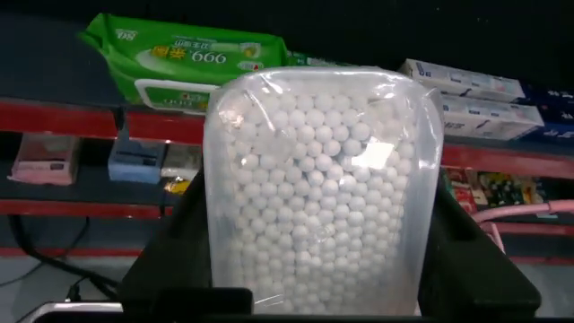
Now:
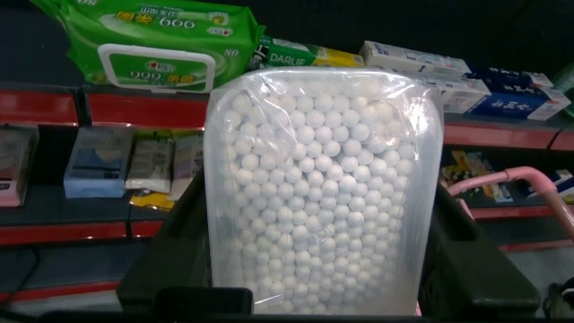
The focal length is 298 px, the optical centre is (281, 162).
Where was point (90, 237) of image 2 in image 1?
[129, 216]
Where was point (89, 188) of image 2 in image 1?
[129, 173]
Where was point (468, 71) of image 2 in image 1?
[521, 95]
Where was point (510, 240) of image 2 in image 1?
[549, 254]
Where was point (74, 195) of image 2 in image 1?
[117, 178]
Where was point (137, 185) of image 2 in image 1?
[172, 173]
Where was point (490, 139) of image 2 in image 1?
[535, 169]
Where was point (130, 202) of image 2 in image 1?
[165, 188]
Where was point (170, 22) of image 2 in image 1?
[202, 57]
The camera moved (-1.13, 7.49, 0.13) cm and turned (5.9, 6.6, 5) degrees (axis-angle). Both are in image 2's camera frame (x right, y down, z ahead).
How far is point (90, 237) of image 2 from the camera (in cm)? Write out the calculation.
Match in image 1: (129, 216)
Lens distortion: small
Without the rotation = (129, 216) rotated by (-5.9, -6.6, -5) degrees = (85, 270)
Parallax in y = 270 - 237 = 33 px
Pixels from centre = 270 - 162 = 108 px
Depth = (focal length * move down - pixels from centre * move ahead) / parallax = (298 * 7.49 - 108 * 0.13) / 33 = (2232.02 - 14.04) / 33 = 2217.98 / 33 = 67.2 cm
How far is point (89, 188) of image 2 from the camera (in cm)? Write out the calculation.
Match in image 1: (129, 173)
Lens distortion: small
Without the rotation = (129, 173) rotated by (-5.9, -6.6, -5) degrees = (84, 222)
Parallax in y = 222 - 188 = 34 px
Pixels from centre = 222 - 162 = 60 px
Depth = (focal length * move down - pixels from centre * move ahead) / parallax = (298 * 7.49 - 60 * 0.13) / 34 = (2232.02 - 7.8) / 34 = 2224.22 / 34 = 65.4 cm
